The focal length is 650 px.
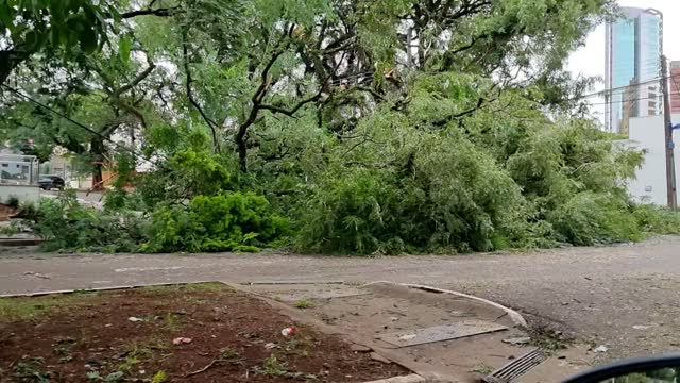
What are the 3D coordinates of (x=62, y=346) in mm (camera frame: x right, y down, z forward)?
(-2208, 1229, 5191)

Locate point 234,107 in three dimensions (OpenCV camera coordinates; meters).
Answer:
(-2.64, -2.08, 16.30)

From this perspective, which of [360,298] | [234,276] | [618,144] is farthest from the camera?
[618,144]

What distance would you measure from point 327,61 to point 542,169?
25.8 feet

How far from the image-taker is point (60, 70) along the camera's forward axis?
38.7ft

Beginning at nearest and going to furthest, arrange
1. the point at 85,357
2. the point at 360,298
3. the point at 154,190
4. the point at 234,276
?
1. the point at 85,357
2. the point at 360,298
3. the point at 234,276
4. the point at 154,190

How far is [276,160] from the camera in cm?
1717

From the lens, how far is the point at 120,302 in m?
7.10

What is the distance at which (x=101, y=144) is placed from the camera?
19.8 metres

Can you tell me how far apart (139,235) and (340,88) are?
707cm

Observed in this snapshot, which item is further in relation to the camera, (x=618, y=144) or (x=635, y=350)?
(x=618, y=144)

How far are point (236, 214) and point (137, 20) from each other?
483cm

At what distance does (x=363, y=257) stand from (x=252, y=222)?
3045 mm

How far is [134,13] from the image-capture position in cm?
1159

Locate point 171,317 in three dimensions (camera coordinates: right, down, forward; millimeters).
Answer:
(-1629, 1218, 6320)

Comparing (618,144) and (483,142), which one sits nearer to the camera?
(483,142)

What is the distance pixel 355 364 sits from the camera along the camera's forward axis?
17.2 feet

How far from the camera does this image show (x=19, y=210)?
54.4ft

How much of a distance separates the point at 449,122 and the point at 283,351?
10478 millimetres

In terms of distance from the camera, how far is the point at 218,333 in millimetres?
5816

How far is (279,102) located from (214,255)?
5.24 meters

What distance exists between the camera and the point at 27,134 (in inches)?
752

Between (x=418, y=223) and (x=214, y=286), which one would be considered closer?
(x=214, y=286)
